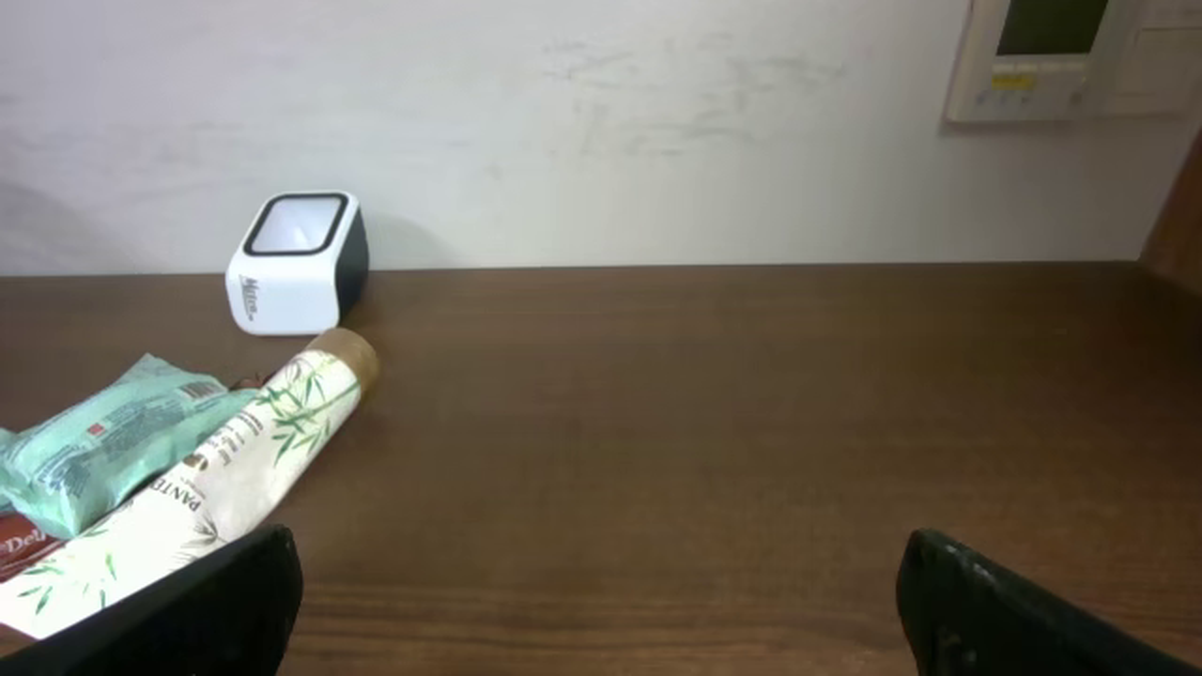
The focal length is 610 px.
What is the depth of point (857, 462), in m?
0.365
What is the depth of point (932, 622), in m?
0.086
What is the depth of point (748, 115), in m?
0.563
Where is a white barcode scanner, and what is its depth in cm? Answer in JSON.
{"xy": [297, 265], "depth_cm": 49.1}
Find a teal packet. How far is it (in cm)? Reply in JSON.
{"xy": [77, 462], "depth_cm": 28.6}
